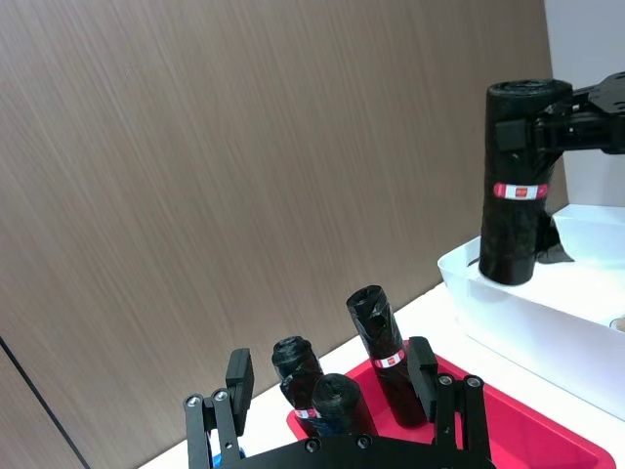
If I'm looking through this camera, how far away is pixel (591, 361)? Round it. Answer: Approximately 14 inches.
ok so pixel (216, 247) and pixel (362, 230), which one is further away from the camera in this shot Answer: Pixel (362, 230) is deeper.
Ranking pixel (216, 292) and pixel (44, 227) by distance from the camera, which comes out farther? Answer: That would be pixel (216, 292).
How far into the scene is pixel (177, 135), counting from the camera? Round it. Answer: 19 inches or so.
